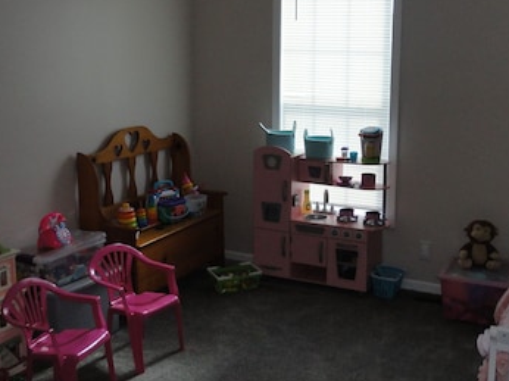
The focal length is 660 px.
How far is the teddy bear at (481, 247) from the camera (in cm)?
423.0
